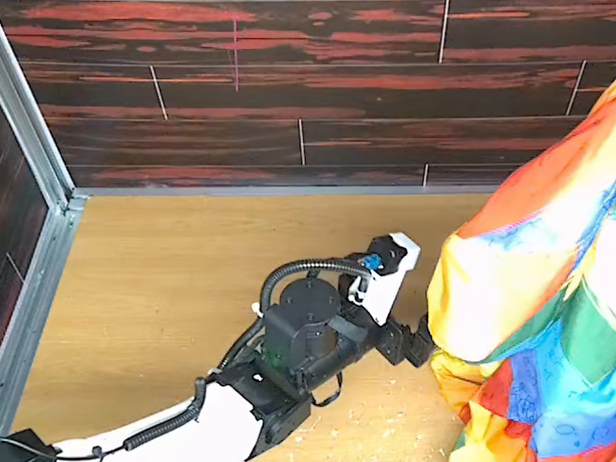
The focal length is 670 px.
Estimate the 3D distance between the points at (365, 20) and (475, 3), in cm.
16.0
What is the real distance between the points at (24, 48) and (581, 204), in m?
0.913
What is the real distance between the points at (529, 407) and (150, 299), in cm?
65.5
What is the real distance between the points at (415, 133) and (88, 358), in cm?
65.1
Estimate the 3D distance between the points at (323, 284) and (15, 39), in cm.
70.8
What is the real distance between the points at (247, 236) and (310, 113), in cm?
23.5
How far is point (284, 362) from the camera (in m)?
0.618
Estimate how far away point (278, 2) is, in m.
0.949
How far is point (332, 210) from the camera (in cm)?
119.3
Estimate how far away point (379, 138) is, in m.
1.162
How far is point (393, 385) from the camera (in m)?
0.980
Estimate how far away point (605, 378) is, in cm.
63.5
